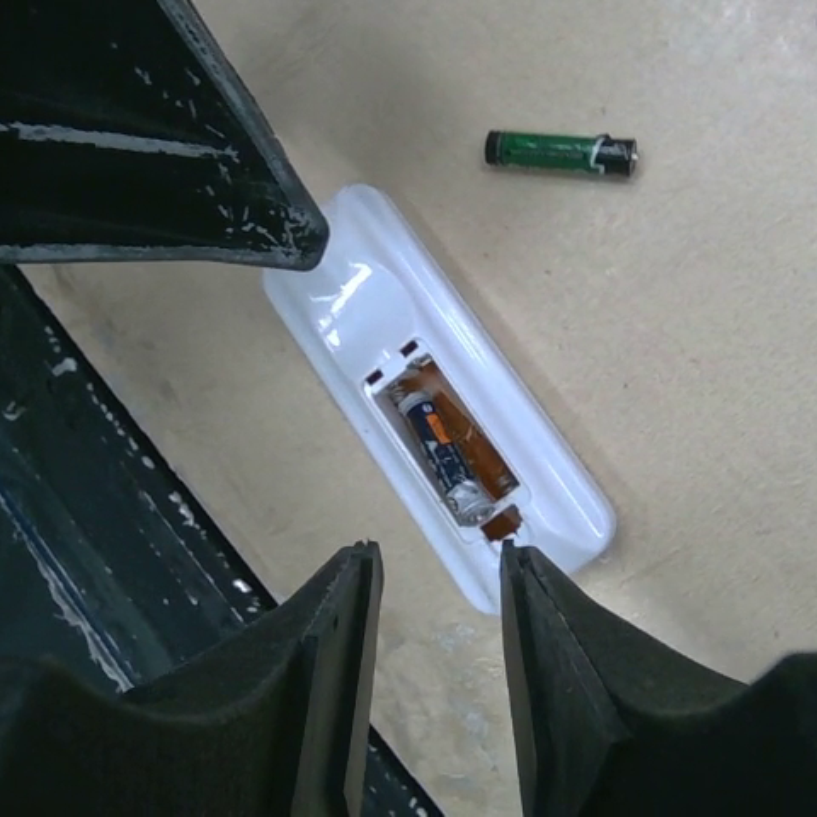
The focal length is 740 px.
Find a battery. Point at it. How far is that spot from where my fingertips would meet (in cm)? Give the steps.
Where the fingertips would meet: pixel (439, 549), depth ≈ 14.8 cm
Battery: pixel (577, 154), depth ≈ 20.5 cm
Ahead = object depth - fingertip depth = 20.5 - 14.8 = 5.7 cm
Right of the fingertips ≈ 3.8 cm
Down from the fingertips ≈ -10.0 cm
Total distance = sqrt(ahead^2 + right^2 + down^2) = sqrt(5.7^2 + 3.8^2 + (-10.0)^2) = 12.1 cm
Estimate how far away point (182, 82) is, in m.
0.138
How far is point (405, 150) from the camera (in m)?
0.232
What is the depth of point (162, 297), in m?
0.267
